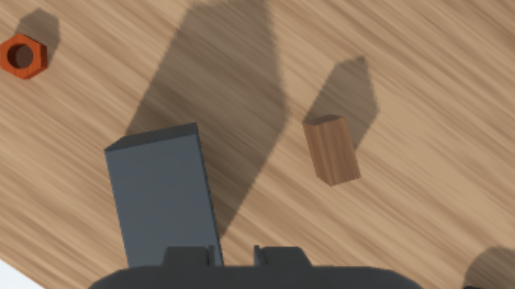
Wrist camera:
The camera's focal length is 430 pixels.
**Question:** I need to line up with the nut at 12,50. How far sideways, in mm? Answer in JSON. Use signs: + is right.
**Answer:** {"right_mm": -135}

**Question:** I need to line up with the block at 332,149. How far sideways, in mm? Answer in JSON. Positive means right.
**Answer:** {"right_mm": 71}

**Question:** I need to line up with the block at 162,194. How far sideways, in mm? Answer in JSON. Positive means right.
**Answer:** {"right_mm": -32}

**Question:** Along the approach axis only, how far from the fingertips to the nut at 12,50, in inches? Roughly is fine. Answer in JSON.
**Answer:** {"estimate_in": 6}

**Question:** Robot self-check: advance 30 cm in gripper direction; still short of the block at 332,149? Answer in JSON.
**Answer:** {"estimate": false}

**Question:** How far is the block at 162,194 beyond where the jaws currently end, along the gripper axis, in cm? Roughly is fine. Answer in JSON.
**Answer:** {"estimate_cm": 9}

